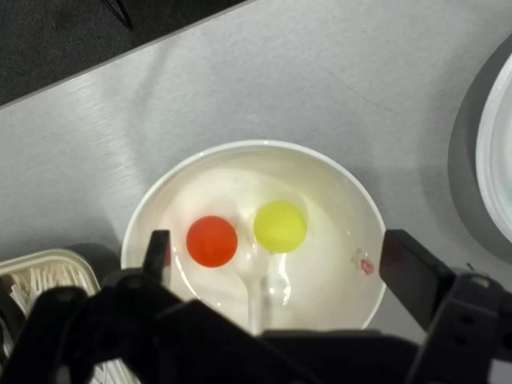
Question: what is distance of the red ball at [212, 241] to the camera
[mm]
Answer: Looks like 294 millimeters.

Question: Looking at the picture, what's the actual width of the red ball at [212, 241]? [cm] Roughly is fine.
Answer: About 4 centimeters across.

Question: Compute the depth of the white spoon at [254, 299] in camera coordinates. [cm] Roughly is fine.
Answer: 31 centimeters.

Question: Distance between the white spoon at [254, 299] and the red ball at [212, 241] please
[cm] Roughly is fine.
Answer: Somewhere around 6 centimeters.

